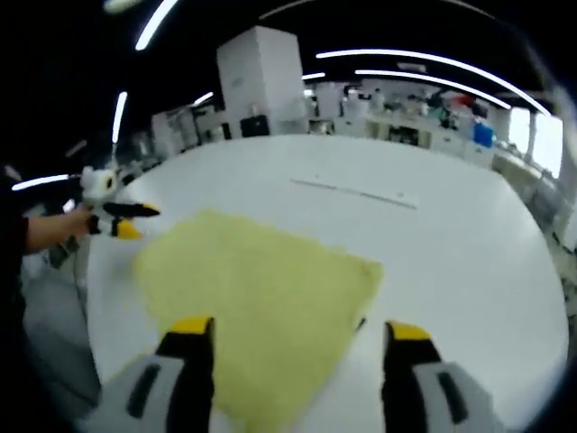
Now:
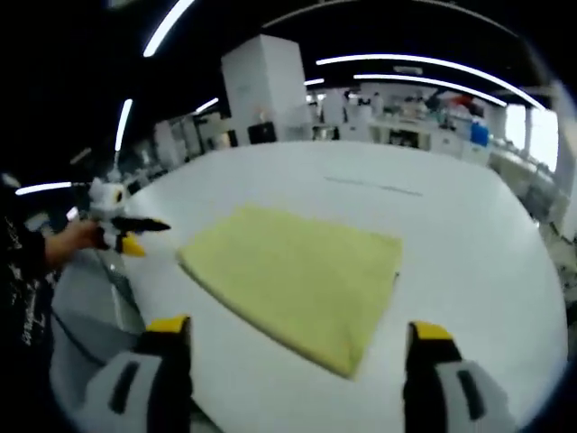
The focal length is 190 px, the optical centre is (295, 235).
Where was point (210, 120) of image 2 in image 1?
[208, 112]
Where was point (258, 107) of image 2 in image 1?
[251, 101]
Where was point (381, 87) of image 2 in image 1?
[383, 83]
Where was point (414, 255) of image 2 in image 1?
[378, 317]
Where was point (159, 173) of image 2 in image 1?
[151, 166]
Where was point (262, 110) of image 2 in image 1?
[255, 103]
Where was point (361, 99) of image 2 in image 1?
[361, 95]
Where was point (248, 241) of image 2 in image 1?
[175, 268]
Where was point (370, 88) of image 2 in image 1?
[372, 84]
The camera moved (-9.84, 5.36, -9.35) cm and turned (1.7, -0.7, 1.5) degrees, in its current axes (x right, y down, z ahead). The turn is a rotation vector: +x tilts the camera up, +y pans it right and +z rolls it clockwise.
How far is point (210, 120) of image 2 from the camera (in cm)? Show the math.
In image 1: (208, 112)
Lens distortion: too large to triangulate
Estimated depth ≈ 473.7 cm
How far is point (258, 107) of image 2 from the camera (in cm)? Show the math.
In image 1: (251, 101)
Lens distortion: too large to triangulate
Estimated depth ≈ 242.7 cm
